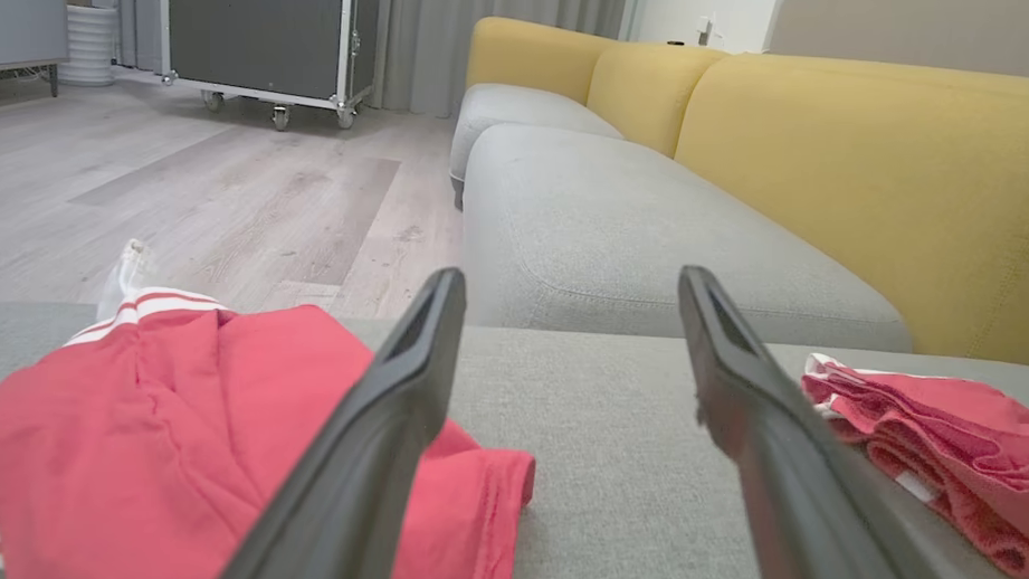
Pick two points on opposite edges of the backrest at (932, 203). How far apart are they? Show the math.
Real size ≈ 40.2 cm
Edges: (910, 329), (957, 72)
Apparent size = sqrt((957 - 910)^2 + (329 - 72)^2) = 261 px
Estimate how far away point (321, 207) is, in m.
1.598
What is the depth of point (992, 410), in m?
0.317
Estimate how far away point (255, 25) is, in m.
2.173
